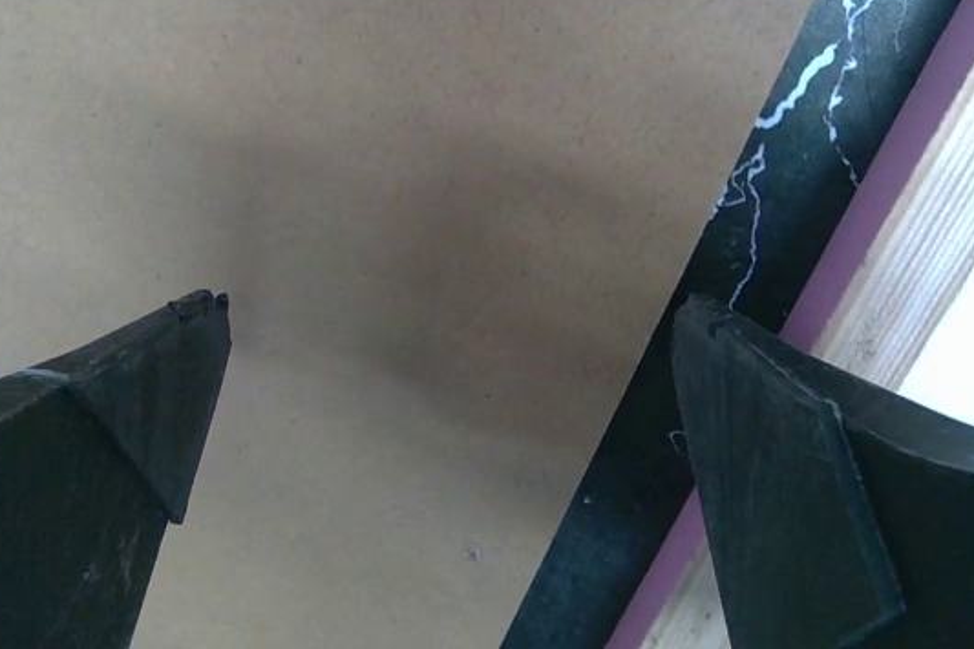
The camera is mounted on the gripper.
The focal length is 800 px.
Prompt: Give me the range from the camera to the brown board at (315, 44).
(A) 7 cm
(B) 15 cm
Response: B

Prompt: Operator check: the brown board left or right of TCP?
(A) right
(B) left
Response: B

